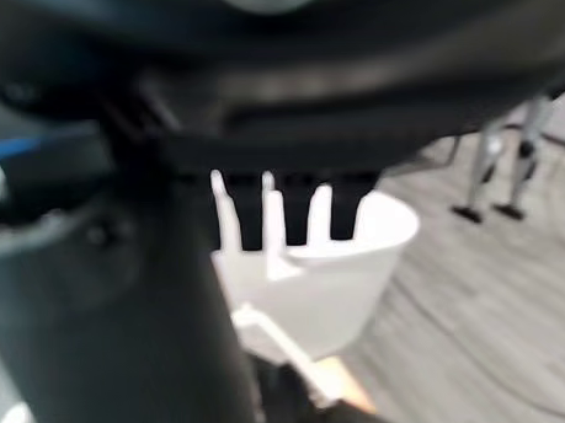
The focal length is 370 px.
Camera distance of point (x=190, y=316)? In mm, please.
68 mm
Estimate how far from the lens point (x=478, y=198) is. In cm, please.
178.0 cm
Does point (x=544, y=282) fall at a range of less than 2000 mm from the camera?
yes
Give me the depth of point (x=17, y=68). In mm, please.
52 mm
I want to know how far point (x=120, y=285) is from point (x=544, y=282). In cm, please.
161.1 cm
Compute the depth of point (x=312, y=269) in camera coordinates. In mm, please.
814 mm
